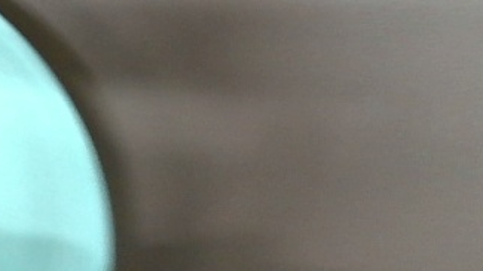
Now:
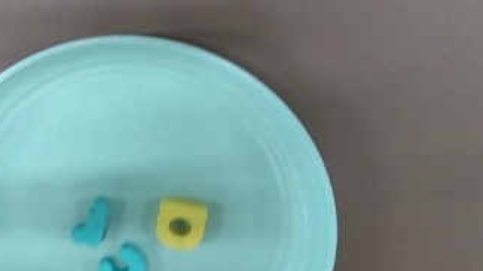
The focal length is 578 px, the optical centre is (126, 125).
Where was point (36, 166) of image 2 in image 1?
out of view
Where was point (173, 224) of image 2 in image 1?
out of view
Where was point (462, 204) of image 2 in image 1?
out of view
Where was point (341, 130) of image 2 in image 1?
[149, 141]
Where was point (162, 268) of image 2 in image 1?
out of view
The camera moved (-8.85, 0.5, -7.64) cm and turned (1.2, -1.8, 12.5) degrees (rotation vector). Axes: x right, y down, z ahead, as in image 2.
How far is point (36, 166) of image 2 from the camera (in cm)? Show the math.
Match in image 1: out of view, so can't triangulate
Estimated depth ≈ 29.3 cm
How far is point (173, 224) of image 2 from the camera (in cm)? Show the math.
Match in image 1: out of view, so can't triangulate
Estimated depth ≈ 29.4 cm
